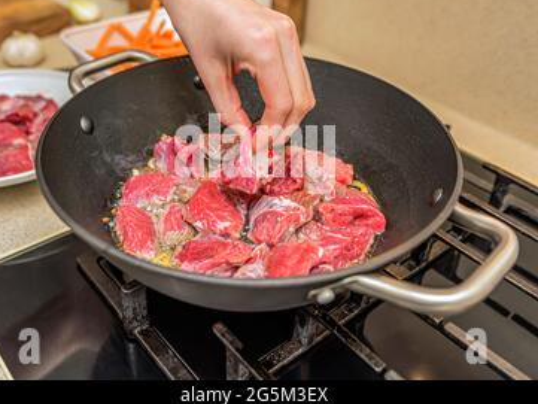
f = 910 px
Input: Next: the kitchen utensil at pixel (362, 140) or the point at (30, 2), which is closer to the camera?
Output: The kitchen utensil at pixel (362, 140).
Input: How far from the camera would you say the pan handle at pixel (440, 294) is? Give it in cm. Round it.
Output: About 53 cm.
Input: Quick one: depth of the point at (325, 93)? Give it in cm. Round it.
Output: About 78 cm.
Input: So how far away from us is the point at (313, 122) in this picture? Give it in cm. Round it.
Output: About 79 cm.
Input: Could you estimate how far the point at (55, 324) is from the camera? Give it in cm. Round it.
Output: About 65 cm.
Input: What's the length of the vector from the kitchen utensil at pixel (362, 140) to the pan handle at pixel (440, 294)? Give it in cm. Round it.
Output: About 25 cm.
